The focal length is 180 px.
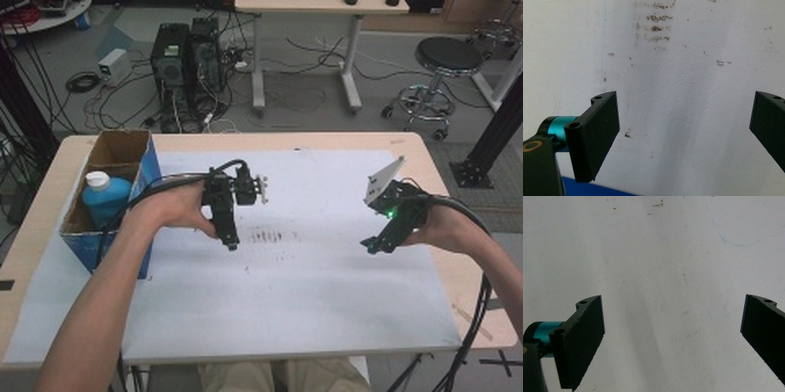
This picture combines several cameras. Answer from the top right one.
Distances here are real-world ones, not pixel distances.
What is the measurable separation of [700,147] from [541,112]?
21.6 centimetres

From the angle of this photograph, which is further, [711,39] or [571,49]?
[571,49]

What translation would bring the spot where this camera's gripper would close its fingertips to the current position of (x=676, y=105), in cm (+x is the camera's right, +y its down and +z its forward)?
(0.8, 0.2, 9.9)

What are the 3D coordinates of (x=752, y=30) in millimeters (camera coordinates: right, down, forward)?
(103, -71, 176)

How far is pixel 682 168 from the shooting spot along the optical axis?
0.228m

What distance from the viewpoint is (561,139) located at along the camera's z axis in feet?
0.259

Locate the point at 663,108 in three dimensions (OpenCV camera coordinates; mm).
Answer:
(12, 12, 215)

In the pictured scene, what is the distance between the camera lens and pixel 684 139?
0.716ft

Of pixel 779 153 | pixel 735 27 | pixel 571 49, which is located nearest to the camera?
pixel 779 153

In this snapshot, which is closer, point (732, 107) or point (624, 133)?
point (732, 107)

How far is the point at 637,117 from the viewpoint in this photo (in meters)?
0.224

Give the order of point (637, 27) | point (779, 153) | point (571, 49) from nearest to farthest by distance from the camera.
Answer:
point (779, 153) → point (637, 27) → point (571, 49)

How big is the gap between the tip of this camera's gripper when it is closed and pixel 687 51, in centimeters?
10.3

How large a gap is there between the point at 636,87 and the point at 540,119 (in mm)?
145

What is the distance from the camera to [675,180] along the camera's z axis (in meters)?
0.234

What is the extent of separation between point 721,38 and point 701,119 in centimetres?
9.4

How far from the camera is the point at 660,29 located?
7.71 inches

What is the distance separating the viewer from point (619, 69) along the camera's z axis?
0.215 metres

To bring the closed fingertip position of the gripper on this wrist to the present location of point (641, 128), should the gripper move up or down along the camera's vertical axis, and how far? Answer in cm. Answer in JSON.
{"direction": "down", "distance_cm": 3.1}

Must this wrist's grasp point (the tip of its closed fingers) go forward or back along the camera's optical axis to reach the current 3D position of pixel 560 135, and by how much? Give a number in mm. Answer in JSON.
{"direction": "back", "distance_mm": 33}

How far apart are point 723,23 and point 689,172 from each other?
183 millimetres

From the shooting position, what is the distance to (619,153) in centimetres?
24.1

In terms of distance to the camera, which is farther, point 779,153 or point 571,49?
point 571,49

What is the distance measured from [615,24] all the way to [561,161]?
0.202 meters

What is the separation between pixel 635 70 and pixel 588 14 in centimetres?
8.3

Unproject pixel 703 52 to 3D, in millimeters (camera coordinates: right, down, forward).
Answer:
(55, -50, 191)

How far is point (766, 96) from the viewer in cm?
9.1
